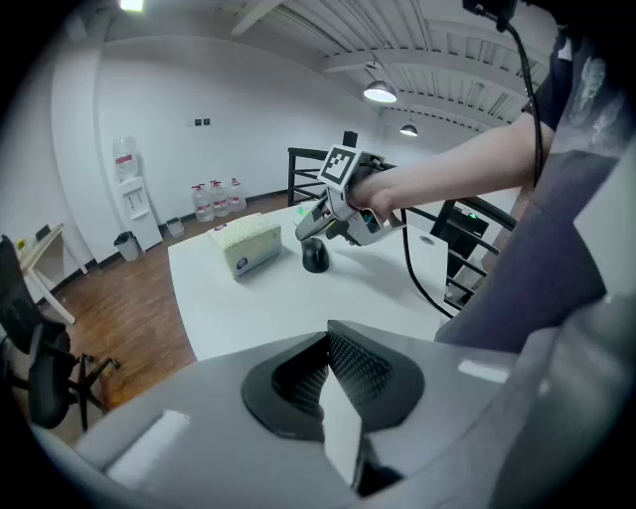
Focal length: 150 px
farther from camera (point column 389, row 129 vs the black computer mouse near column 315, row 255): point column 389, row 129
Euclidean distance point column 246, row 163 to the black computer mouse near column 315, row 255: 2.60m
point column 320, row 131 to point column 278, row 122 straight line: 1.03m
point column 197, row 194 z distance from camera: 1.69m
